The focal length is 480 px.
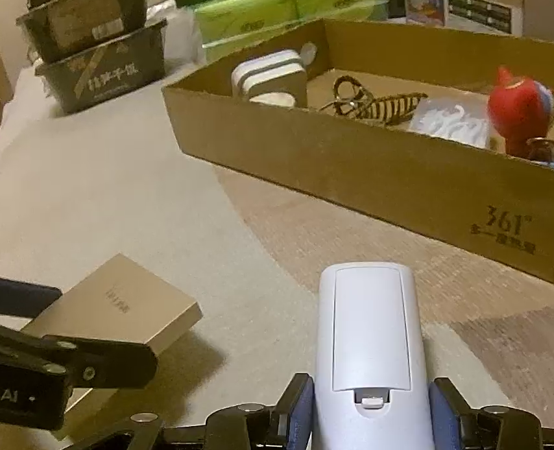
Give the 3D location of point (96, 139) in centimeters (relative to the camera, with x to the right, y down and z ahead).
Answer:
(-20.8, -9.9, 52.4)

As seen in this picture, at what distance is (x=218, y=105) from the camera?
34.3cm

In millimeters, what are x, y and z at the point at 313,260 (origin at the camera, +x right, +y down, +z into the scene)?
(20, 20, 272)

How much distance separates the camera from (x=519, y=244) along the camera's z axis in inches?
8.59

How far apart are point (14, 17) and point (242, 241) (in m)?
1.662

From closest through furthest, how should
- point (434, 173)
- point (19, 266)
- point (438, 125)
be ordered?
point (434, 173), point (438, 125), point (19, 266)

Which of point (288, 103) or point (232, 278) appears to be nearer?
point (232, 278)

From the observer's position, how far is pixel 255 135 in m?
0.330

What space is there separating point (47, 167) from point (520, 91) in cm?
46.9

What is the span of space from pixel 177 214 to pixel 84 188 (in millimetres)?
139

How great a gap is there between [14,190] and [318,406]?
0.470 m

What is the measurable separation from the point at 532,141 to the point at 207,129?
0.236 meters

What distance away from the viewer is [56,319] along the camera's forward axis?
0.725 ft

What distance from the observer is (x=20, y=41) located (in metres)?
1.495

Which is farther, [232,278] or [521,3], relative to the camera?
[521,3]

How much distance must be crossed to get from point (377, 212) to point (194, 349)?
0.432 ft

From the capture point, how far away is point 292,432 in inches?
3.88

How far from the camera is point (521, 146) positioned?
0.276 metres

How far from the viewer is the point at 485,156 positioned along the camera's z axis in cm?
20.6

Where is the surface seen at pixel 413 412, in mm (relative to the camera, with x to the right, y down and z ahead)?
(36, 51, 121)

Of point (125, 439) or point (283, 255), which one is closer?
point (125, 439)

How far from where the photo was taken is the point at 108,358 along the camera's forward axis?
0.166 meters

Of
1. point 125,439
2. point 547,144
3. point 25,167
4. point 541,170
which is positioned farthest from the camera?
point 25,167
